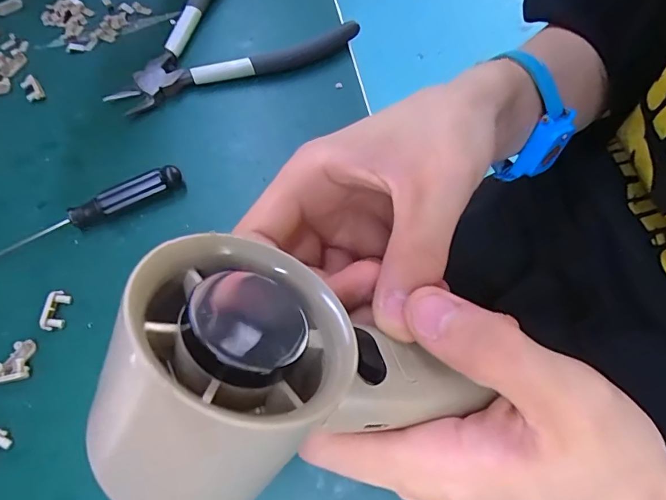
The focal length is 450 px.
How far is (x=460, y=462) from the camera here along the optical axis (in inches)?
5.19

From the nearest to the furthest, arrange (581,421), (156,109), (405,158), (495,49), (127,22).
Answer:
1. (581,421)
2. (405,158)
3. (156,109)
4. (127,22)
5. (495,49)

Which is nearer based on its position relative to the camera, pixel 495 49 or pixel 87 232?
pixel 87 232

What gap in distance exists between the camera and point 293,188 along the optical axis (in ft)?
0.547

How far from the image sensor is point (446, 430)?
0.454ft

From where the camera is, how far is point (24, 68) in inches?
11.03

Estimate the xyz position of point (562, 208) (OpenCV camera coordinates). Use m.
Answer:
(0.170, -0.031, 0.333)

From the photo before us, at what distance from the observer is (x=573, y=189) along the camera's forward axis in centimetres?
32.9

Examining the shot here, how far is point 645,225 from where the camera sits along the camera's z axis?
0.307 meters

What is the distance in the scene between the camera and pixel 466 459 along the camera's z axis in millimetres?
132

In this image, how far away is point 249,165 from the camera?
9.73 inches

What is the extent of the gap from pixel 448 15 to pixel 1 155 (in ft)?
5.738

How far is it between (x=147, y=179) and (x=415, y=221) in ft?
0.504

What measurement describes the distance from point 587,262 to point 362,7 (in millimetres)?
1346

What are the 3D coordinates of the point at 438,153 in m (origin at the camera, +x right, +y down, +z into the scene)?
(0.038, -0.035, 0.161)

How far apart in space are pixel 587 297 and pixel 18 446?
349mm

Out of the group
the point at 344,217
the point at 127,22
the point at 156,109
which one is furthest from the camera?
the point at 127,22

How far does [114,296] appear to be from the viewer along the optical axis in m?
0.228

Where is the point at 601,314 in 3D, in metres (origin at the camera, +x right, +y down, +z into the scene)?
(0.187, 0.044, 0.315)

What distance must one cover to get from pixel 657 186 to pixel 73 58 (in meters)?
0.365

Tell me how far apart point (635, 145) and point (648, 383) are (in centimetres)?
15.7

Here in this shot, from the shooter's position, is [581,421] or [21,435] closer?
[581,421]

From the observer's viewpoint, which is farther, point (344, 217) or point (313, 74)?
point (313, 74)
